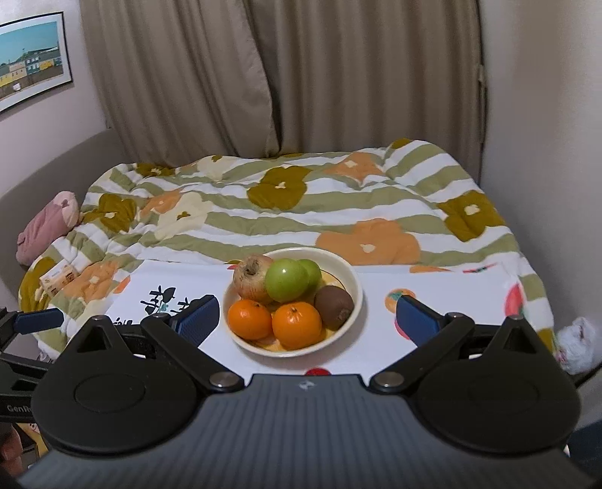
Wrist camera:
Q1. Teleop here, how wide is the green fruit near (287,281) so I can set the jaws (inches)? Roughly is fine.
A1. 2 in

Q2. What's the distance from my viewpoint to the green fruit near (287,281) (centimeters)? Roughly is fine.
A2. 34 cm

